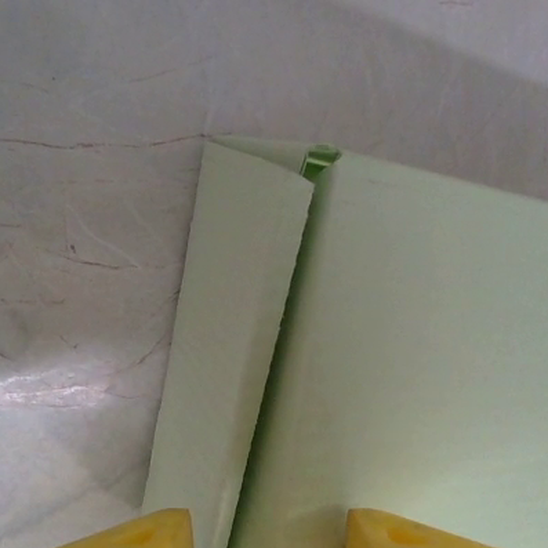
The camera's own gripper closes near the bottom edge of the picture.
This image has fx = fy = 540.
tool tip to the pale green paper box near (481,387) - 49 millimetres
